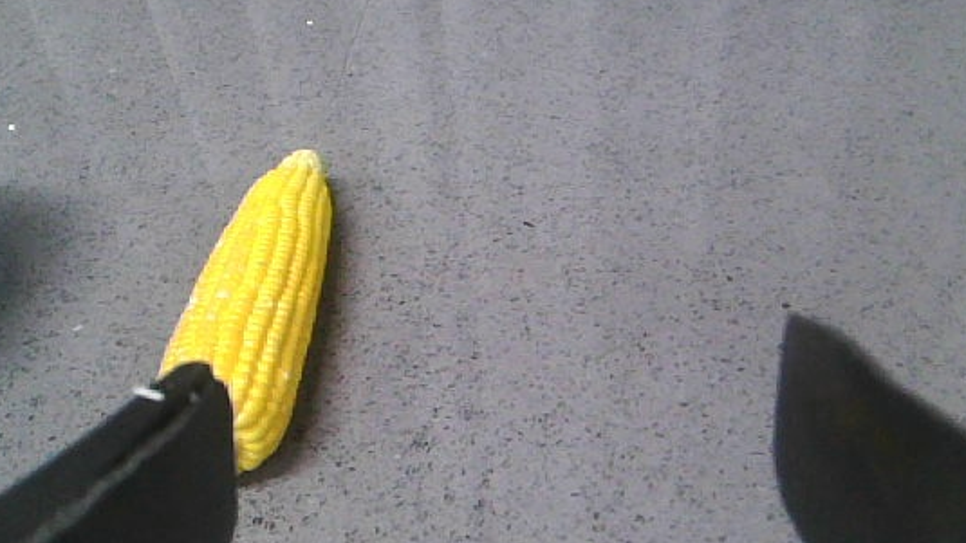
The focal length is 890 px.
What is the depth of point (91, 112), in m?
0.548
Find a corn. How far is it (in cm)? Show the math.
Location: (248, 318)
Endpoints: (193, 290), (312, 320)
Span in the image = sqrt((312 - 193)^2 + (320 - 290)^2) = 123 px
True span: about 4.8 cm
Depth = focal length * true span / span in the image = 890 * 4.8 / 123 = 34.7 cm
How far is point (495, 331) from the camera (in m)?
0.386
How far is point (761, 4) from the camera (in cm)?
61.5
